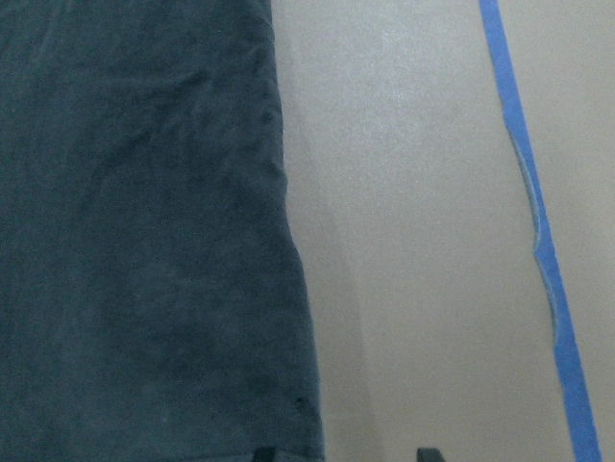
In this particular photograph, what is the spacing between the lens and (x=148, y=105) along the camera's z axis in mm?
229

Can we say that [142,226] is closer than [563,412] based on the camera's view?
No

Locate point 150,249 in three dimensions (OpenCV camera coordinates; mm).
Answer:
(-72, 9, 201)

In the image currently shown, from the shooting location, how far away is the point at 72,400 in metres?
0.18

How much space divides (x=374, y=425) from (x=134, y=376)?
100 mm

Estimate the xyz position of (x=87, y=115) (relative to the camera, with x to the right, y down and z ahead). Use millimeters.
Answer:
(-115, -59, 230)

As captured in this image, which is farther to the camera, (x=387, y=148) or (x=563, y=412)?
(x=387, y=148)

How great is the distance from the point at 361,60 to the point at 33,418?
225 mm

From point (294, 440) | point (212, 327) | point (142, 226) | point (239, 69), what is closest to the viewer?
point (294, 440)

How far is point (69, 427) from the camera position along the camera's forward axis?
180mm

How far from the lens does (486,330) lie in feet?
0.61

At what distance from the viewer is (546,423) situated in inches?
6.79

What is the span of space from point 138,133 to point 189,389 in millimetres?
127

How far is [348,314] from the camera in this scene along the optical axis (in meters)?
0.19

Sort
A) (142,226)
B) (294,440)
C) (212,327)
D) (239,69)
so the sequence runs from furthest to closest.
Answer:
(239,69)
(142,226)
(212,327)
(294,440)

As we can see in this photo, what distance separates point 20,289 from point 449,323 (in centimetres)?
19.1

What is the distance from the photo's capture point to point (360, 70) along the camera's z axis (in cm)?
23.1

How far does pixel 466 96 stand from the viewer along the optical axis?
22.2cm

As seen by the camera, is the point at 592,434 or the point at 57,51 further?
the point at 57,51

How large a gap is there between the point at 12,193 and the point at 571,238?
0.864 ft

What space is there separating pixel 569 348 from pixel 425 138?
4.37 inches

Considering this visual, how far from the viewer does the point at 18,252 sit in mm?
208

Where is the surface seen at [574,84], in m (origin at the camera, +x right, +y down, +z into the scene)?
(0.132, -0.072, 0.220)
